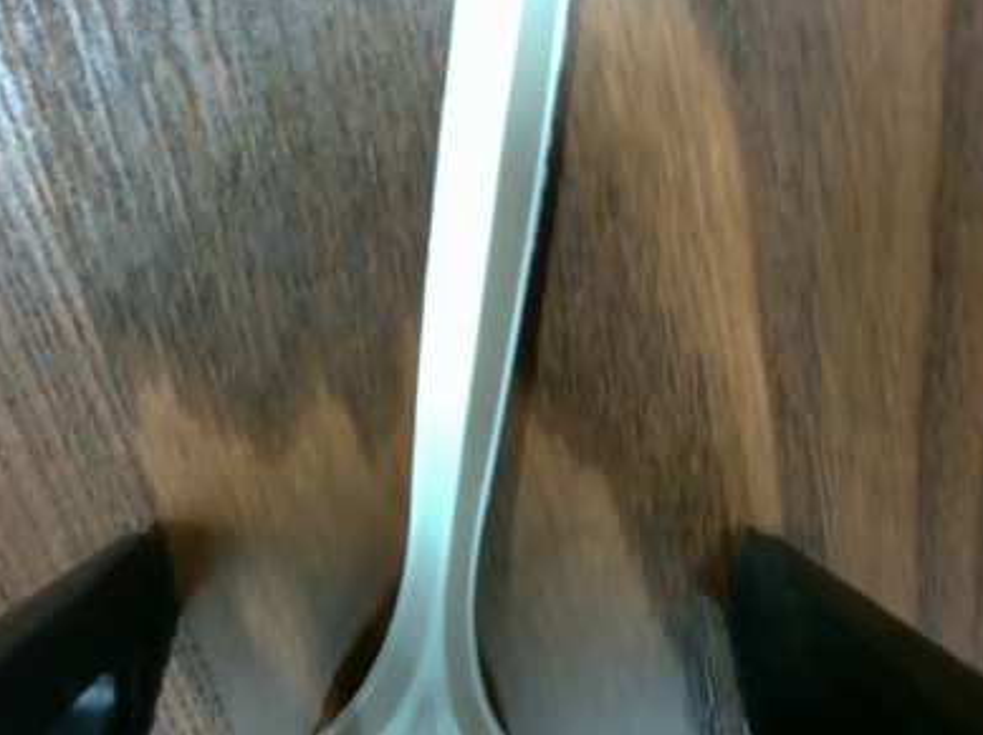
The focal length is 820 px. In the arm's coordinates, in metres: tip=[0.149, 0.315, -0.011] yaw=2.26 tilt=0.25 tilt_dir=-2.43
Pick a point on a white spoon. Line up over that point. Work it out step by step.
White spoon: pixel (420, 698)
Spot straight below the gripper: (451, 568)
Gap right in the picture ≈ -0.004 m
Gap up in the picture ≈ -0.016 m
Picture right, in the arm's axes = (cos(yaw), sin(yaw)) = (cos(2.26), sin(2.26)) = (-0.636, 0.772)
Picture up, in the arm's axes = (-sin(yaw), cos(yaw)) = (-0.772, -0.636)
Move = gap right · picture right + gap up · picture up = -0.004 · (-0.636, 0.772) + (-0.016) · (-0.772, -0.636) = (0.015, 0.007) m
Target = tip + move = (0.149, 0.315) + (0.015, 0.007) = (0.164, 0.322) m
Length of the move = √(0.015² + 0.007²) = 0.017 m
Already lined up (within 0.02 m)? 0.017 < 0.02, so yes
